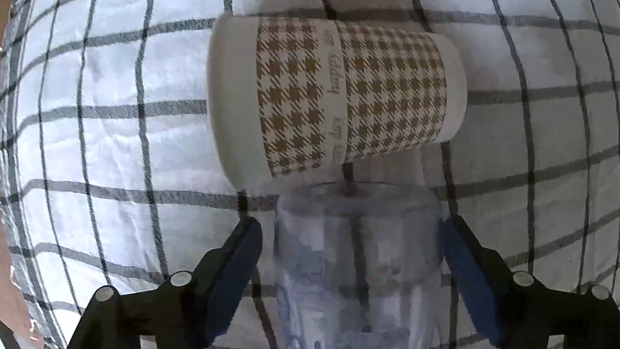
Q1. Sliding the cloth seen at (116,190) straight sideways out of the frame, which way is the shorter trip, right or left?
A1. left

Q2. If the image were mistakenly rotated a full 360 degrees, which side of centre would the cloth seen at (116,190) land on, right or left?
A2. left

